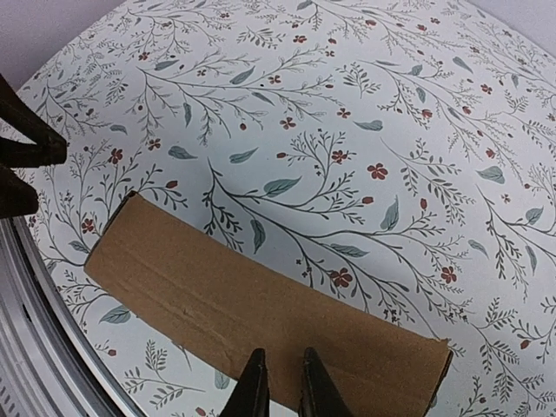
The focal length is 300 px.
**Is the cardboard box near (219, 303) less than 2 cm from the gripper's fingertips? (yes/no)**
No

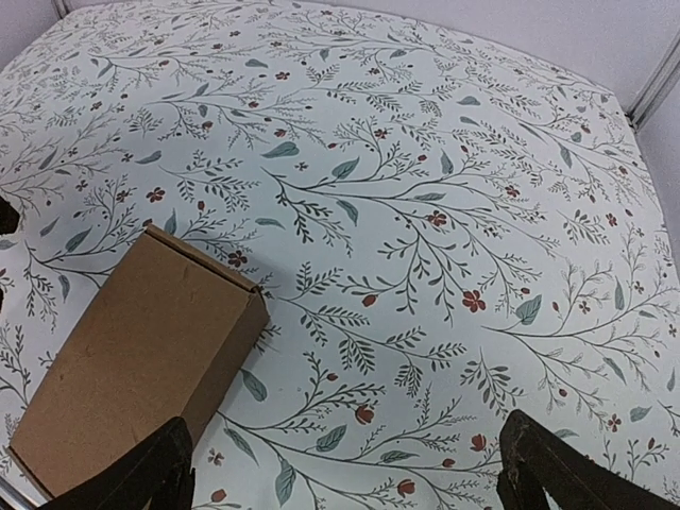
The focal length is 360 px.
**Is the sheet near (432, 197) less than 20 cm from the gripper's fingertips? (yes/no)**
No

